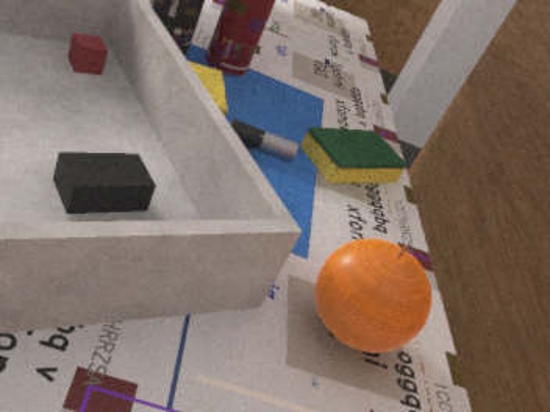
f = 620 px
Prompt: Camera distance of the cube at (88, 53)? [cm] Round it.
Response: Around 59 centimetres

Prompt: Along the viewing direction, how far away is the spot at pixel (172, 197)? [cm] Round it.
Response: Around 50 centimetres

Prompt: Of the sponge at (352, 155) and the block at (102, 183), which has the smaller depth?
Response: The block

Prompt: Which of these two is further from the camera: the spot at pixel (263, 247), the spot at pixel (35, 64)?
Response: The spot at pixel (35, 64)

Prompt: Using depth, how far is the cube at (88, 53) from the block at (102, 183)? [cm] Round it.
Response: Around 21 centimetres

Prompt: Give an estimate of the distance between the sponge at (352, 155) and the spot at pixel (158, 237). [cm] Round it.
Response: Around 33 centimetres

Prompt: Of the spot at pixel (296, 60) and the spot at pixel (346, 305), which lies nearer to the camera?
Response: The spot at pixel (346, 305)

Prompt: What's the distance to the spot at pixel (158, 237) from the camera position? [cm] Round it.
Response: Around 35 centimetres

